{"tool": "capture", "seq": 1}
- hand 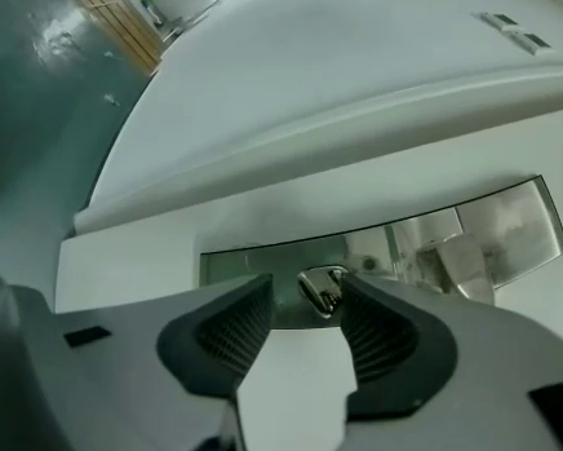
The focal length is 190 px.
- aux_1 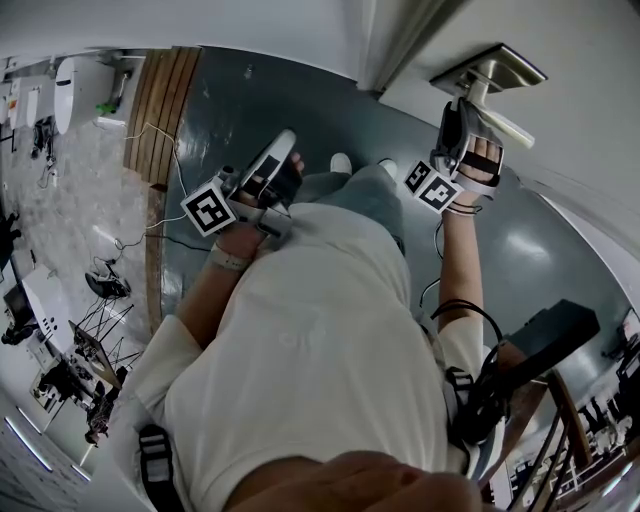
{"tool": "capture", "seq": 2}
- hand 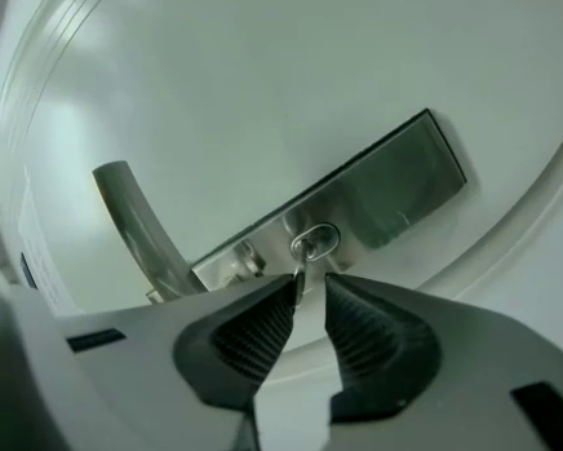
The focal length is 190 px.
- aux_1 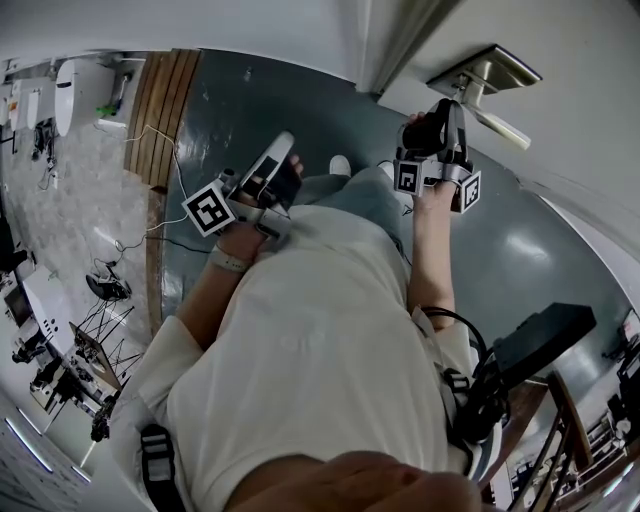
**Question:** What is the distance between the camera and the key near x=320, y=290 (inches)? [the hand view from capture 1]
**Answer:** 5.8 inches

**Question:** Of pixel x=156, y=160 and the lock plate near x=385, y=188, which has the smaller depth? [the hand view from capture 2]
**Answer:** The lock plate near x=385, y=188

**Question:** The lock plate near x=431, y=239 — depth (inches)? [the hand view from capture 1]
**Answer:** 4.6 inches

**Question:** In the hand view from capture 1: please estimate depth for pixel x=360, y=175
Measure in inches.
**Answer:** 5.8 inches

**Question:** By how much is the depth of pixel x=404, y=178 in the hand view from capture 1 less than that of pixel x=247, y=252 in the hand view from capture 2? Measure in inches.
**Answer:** 1.4 inches

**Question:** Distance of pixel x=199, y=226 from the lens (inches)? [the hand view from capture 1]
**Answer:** 8.7 inches

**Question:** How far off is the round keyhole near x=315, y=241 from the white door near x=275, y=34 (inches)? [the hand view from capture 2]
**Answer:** 7.1 inches

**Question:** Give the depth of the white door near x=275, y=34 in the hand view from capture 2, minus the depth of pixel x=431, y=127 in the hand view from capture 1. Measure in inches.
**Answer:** -1.5 inches

